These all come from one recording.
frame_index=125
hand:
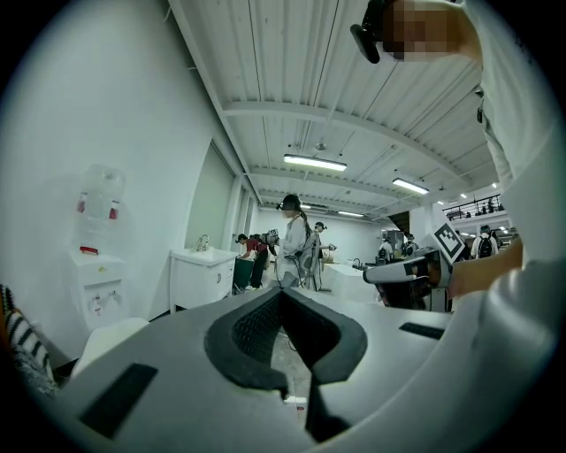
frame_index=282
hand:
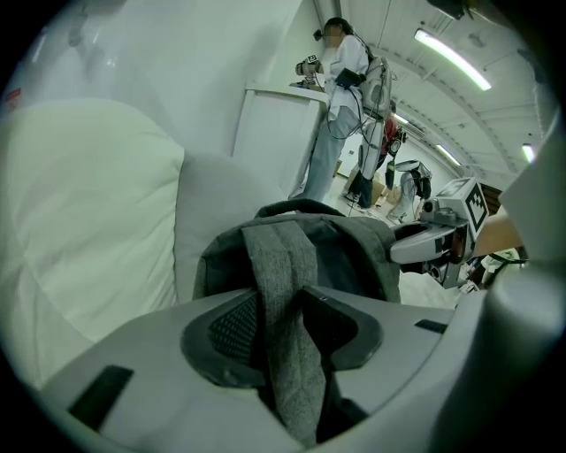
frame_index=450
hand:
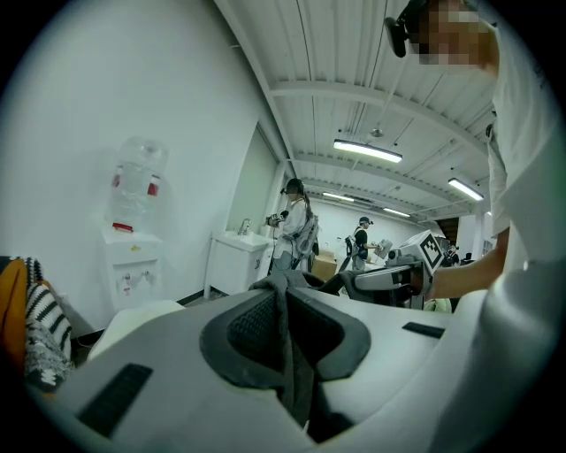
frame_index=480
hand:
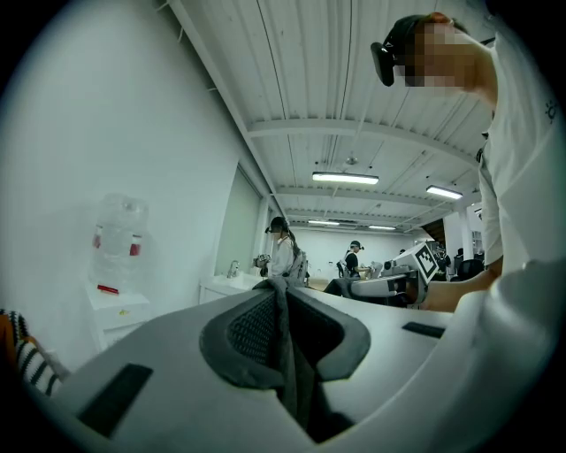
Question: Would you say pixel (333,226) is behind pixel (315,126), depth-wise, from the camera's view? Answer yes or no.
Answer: Yes.

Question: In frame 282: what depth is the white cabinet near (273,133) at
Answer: 73 cm.

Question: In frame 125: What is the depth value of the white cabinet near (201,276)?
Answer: 122 cm.

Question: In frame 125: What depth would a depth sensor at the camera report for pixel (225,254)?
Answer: 189 cm.

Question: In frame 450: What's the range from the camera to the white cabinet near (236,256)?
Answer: 133 cm.

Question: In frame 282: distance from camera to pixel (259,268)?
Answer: 9 cm.

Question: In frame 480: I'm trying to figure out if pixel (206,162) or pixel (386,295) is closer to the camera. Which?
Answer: Pixel (386,295).

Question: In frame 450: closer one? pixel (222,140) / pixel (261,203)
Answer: Pixel (222,140).

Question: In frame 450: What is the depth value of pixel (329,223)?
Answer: 441 cm.

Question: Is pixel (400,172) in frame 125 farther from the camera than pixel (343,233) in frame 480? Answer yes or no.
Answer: No.

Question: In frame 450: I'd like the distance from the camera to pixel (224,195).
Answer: 148 cm.

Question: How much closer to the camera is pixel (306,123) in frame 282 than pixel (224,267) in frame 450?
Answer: 72 cm.

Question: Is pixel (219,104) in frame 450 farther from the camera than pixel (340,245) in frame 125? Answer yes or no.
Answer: No.

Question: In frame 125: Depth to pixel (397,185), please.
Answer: 291 cm.

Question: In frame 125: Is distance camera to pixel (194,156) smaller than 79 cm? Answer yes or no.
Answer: No.

